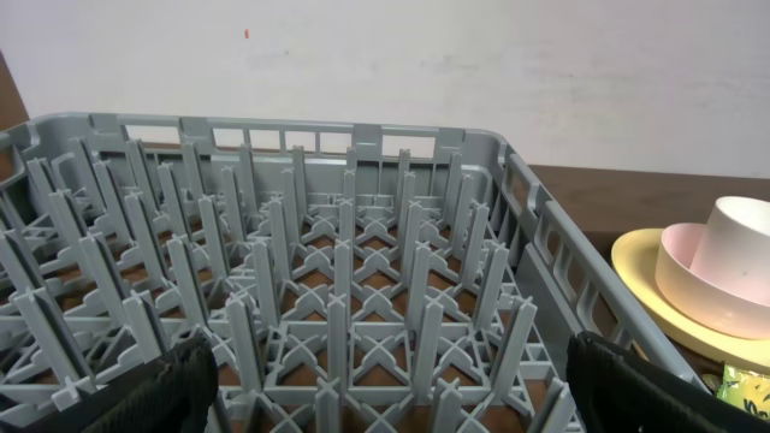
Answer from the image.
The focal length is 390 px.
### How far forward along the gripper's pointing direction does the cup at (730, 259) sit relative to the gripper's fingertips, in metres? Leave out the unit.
0.191

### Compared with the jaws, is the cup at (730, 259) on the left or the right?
right

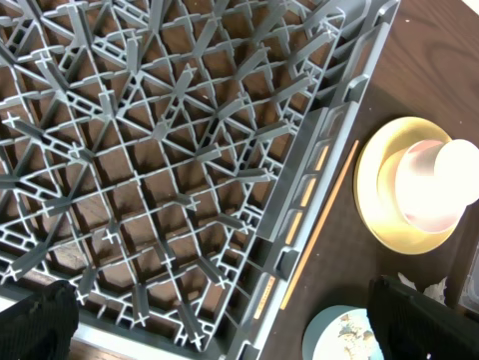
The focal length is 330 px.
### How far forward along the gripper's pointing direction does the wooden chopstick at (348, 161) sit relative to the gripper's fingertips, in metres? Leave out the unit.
0.325

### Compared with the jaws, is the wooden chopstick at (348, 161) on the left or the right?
right

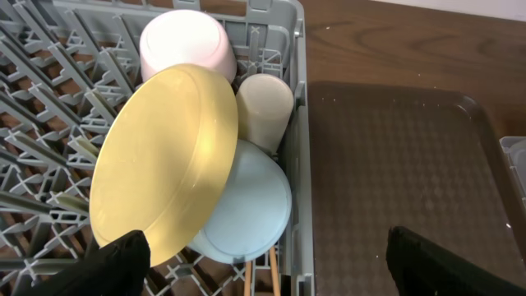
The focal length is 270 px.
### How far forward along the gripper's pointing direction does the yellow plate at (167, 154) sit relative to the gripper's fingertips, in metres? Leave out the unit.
0.102

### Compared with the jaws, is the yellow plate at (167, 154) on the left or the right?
left

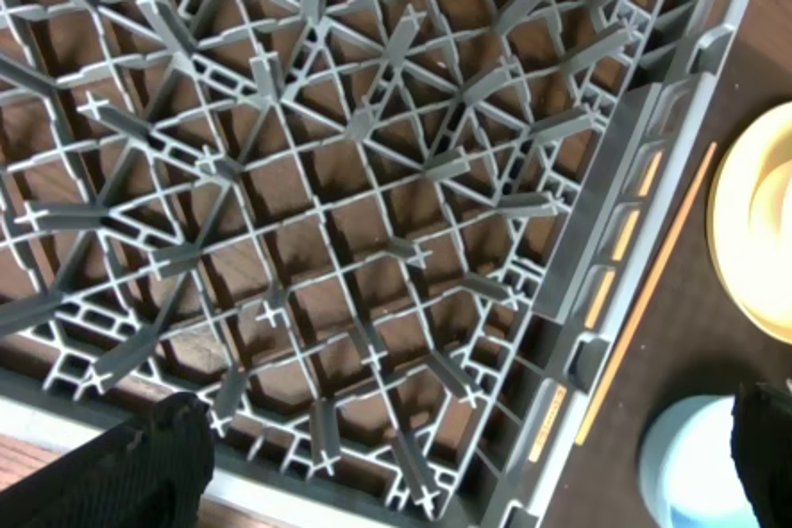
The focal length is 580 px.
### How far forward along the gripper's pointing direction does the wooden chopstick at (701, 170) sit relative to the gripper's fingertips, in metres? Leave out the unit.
0.329

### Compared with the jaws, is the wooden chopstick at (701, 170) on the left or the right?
right

